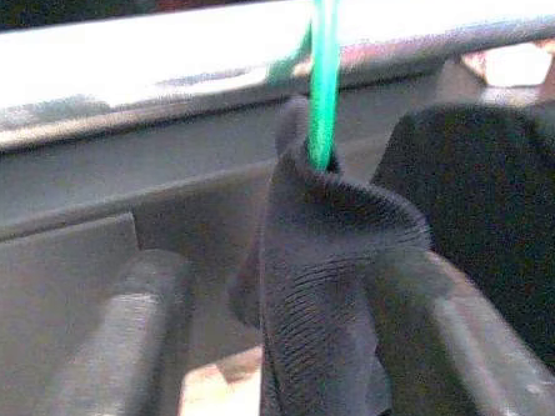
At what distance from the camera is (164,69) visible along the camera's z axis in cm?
11.7

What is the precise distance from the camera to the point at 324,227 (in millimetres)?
112

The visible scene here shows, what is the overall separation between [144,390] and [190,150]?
0.588m

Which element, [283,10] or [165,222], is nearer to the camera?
[283,10]

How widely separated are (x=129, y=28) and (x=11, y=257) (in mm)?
462

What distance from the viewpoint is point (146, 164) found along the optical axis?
1.970 ft

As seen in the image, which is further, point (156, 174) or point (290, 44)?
point (156, 174)

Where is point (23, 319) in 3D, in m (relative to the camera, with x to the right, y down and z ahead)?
(-0.284, 0.124, 0.545)

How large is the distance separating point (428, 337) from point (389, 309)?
0.062 feet

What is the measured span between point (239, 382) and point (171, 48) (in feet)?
3.181

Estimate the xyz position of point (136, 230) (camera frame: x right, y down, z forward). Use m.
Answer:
(-0.155, 0.025, 0.555)

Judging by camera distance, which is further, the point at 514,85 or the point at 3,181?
the point at 514,85

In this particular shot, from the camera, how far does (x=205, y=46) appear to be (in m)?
0.118

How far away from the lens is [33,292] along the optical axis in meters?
0.532

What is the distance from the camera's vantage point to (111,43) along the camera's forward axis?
11.1cm

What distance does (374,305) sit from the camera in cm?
9.9

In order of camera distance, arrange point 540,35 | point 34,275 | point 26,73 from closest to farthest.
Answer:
point 26,73
point 540,35
point 34,275

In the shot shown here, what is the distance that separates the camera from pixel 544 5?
157mm

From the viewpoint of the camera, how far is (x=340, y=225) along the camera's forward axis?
111mm

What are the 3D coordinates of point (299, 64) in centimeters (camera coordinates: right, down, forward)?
(0.5, -3.6, 13.0)

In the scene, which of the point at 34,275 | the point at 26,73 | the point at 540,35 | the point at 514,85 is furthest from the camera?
the point at 514,85

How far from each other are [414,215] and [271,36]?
5.4cm
